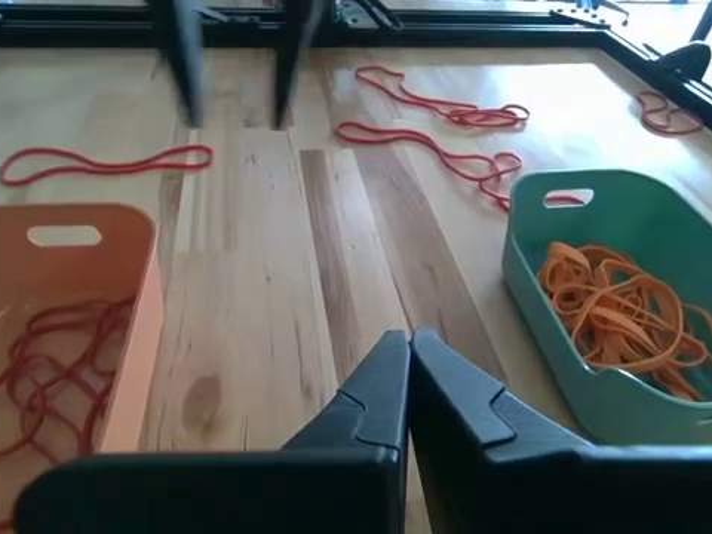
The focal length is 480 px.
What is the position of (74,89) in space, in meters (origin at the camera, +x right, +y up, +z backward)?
(-0.257, 0.162, -0.444)

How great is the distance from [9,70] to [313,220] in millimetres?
365

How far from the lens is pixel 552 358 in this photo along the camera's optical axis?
24.1cm

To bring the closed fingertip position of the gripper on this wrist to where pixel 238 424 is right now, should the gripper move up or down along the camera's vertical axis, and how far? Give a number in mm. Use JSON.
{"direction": "down", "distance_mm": 54}

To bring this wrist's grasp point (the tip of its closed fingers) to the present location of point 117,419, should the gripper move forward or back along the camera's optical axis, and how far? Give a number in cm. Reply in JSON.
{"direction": "forward", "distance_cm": 6.1}

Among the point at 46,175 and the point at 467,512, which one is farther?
the point at 46,175

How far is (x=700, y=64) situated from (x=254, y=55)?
1.607 feet

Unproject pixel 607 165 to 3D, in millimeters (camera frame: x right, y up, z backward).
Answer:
(214, 87, -406)

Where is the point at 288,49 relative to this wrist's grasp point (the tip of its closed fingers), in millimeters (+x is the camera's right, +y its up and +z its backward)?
(-37, 96, -64)

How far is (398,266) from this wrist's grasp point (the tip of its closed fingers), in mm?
196

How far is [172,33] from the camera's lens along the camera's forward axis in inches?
6.51

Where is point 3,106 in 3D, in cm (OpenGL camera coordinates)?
(-30.1, 13.7, -41.5)

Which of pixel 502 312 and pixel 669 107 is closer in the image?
pixel 502 312

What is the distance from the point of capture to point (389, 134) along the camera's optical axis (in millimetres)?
420

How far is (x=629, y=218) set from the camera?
296 millimetres

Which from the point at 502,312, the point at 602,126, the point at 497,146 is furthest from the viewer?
the point at 602,126

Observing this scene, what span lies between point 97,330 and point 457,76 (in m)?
0.434

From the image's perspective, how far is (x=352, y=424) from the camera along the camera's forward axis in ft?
0.208

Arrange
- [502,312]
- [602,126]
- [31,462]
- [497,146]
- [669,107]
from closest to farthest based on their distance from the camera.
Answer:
[31,462]
[502,312]
[497,146]
[602,126]
[669,107]

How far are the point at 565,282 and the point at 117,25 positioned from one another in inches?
20.30

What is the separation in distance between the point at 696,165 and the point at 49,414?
0.505m

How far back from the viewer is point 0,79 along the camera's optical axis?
0.448 metres

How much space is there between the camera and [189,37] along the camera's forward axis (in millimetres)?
168

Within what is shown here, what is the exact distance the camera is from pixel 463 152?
40.8 cm

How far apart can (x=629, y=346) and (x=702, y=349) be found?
3.3 cm

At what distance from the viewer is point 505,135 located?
0.431 metres

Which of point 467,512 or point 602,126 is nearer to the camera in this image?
point 467,512
